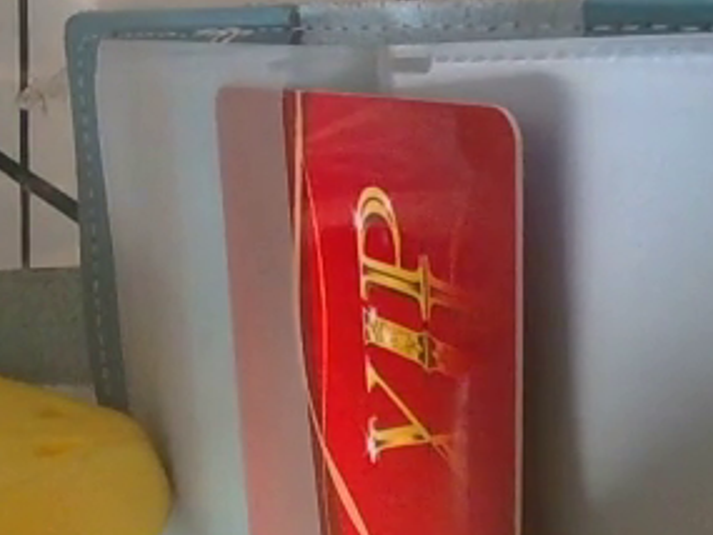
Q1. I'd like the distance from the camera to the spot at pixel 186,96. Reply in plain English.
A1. The z-distance from the camera to the spot at pixel 186,96 is 12.7 centimeters.

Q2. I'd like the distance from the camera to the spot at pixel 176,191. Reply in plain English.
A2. The z-distance from the camera to the spot at pixel 176,191 is 13.3 centimeters.

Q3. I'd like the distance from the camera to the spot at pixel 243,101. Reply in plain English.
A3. The z-distance from the camera to the spot at pixel 243,101 is 11.4 centimeters.

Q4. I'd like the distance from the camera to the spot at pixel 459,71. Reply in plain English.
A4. The z-distance from the camera to the spot at pixel 459,71 is 8.8 centimeters.

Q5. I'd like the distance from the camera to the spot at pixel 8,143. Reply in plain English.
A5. The z-distance from the camera to the spot at pixel 8,143 is 19.7 centimeters.

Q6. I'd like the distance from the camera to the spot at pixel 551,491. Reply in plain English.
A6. The z-distance from the camera to the spot at pixel 551,491 is 8.7 centimeters.

